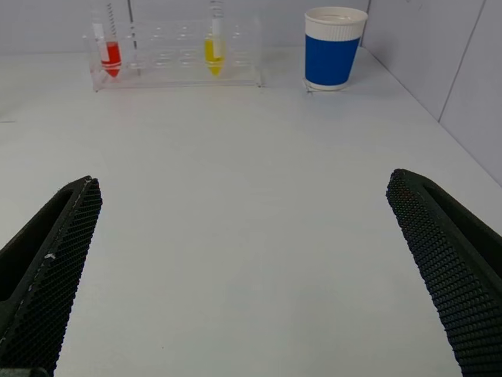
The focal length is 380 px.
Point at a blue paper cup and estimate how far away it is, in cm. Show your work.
Location: (335, 23)
Opposite edges: (305, 48), (357, 48)
Size in the image = 357 - 305 = 52 px
True size ≈ 6.4 cm
Distance = focal length × true size / size in the image = 380 × 6.4 / 52 = 46.8 cm
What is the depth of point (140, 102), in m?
0.501
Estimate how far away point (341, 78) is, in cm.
50.5
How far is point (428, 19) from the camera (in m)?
0.458
